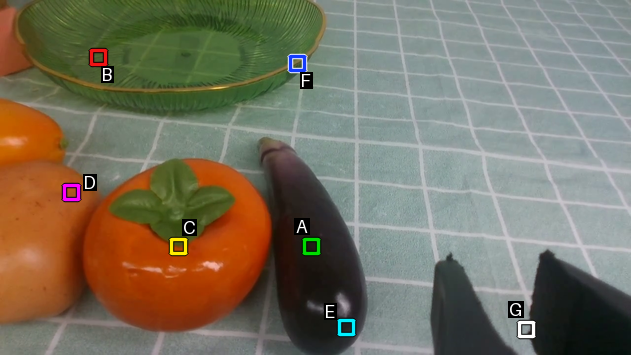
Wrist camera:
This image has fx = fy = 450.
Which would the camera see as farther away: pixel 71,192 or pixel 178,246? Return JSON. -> {"result": "pixel 71,192"}
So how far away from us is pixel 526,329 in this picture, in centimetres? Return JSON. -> {"result_cm": 22.8}
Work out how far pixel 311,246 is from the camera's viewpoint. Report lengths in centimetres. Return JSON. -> {"result_cm": 19.7}
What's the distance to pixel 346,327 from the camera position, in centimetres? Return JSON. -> {"result_cm": 18.0}
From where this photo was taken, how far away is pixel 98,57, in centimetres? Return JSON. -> {"result_cm": 38.8}
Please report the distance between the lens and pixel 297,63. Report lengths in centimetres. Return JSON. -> {"result_cm": 34.9}
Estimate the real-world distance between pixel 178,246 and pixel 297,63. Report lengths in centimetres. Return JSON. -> {"result_cm": 21.0}
